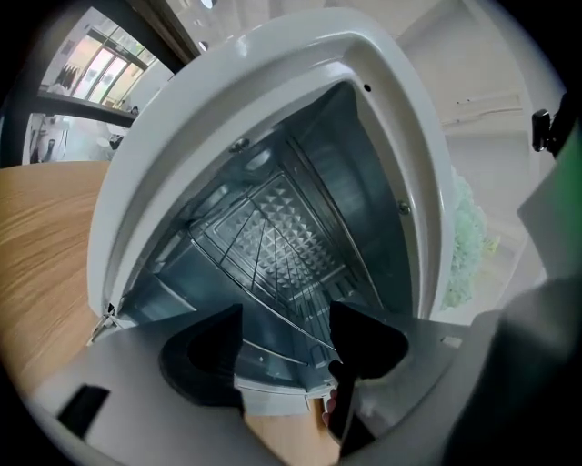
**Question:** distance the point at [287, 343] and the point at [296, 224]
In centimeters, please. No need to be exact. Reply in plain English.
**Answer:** The point at [296, 224] lies at a distance from the point at [287, 343] of about 26 centimeters.

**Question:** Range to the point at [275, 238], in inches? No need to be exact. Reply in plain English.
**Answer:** The distance from the camera to the point at [275, 238] is 12 inches.

